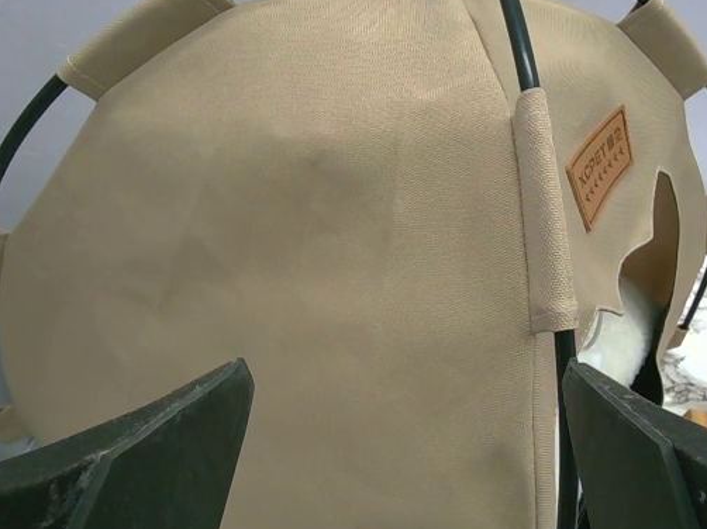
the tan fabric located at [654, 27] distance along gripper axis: 0.193 meters
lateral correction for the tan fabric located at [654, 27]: Right
